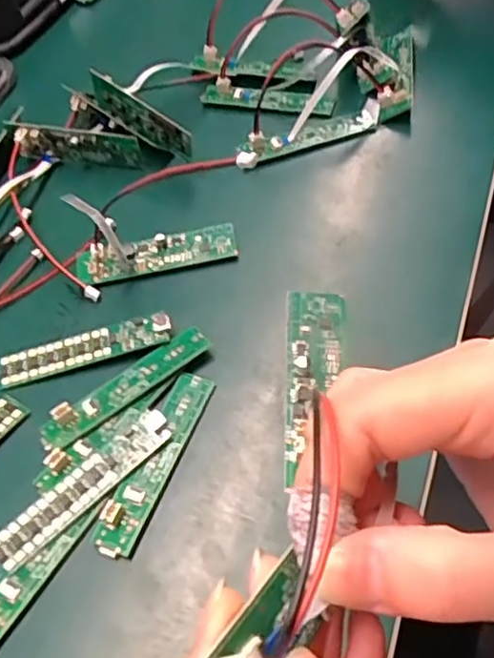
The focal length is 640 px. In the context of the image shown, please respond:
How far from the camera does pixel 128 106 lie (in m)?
0.37

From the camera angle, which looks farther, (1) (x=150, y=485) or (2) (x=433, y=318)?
(2) (x=433, y=318)

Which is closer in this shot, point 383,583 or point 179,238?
point 383,583

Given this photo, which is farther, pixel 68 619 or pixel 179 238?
pixel 179 238

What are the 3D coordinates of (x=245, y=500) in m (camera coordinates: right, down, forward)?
(0.000, 0.071, 0.264)

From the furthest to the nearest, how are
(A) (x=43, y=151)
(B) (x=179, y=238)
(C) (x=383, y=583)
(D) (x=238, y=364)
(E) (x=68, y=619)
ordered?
(A) (x=43, y=151)
(B) (x=179, y=238)
(D) (x=238, y=364)
(E) (x=68, y=619)
(C) (x=383, y=583)

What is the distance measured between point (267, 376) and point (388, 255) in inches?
3.83

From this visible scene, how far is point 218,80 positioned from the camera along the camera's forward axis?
15.80 inches

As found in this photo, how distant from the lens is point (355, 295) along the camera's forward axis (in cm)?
32.0

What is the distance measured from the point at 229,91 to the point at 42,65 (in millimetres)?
166

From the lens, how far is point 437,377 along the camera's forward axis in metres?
0.14

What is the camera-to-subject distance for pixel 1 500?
27.4 cm

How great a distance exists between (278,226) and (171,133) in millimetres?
82

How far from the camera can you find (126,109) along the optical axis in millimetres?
374

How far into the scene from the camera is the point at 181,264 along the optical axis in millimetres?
335

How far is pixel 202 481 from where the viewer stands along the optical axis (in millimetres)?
271

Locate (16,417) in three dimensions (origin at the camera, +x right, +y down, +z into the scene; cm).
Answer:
(-10.4, 4.0, 29.6)

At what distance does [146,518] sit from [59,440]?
5.5 cm

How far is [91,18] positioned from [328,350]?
0.39 meters

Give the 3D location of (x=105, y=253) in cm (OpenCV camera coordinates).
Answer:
(-7.3, -3.9, 33.5)

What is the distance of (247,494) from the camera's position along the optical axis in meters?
0.27

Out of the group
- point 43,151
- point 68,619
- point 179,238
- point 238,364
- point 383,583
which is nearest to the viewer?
point 383,583

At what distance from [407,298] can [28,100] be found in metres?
0.32
